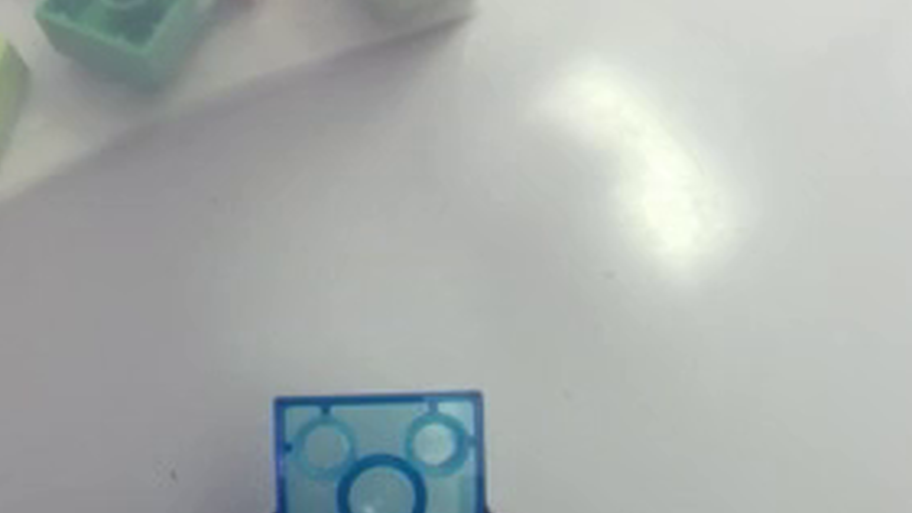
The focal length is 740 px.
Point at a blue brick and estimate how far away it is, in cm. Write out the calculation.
Pixel: (384, 498)
Opposite edges: (278, 500), (482, 492)
Size in the image = sqrt((482 - 278)^2 + (500 - 492)^2) = 204 px
True size: about 3.0 cm
Distance from the camera = focal length * true size / size in the image = 740 * 3.0 / 204 = 10.9 cm
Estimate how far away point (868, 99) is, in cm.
18.8
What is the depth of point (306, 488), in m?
0.105
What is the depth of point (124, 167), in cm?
16.1
